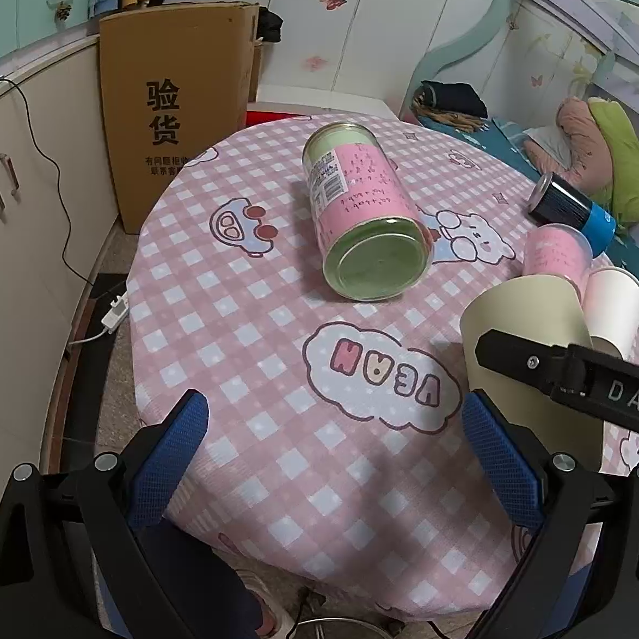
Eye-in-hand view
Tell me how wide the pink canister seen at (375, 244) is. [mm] Around 60 mm across.
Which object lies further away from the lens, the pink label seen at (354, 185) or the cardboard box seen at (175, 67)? Looks like the cardboard box.
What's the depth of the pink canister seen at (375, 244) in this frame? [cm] 17.9 cm, roughly.
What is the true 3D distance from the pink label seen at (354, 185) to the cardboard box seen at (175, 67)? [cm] Around 87.2 cm, point to point.
